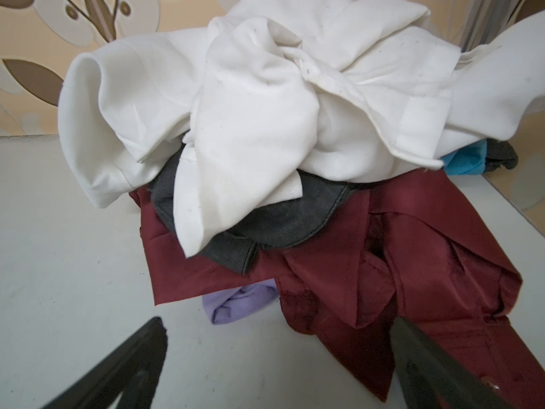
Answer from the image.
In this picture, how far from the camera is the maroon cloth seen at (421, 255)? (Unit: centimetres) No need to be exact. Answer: 15 cm
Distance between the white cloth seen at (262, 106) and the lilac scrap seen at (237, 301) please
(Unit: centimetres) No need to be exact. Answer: 14 cm
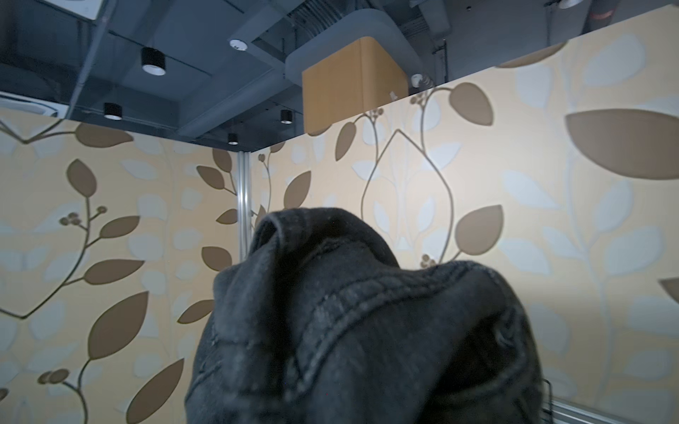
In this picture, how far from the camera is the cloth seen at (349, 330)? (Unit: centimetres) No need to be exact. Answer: 6 cm
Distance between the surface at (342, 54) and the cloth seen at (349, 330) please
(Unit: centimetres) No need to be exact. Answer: 162 cm
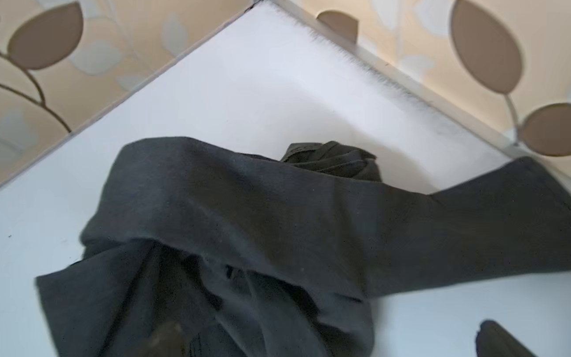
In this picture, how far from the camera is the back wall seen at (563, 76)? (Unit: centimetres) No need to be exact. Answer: 24 cm
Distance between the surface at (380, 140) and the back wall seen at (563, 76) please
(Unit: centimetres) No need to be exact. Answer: 19 cm
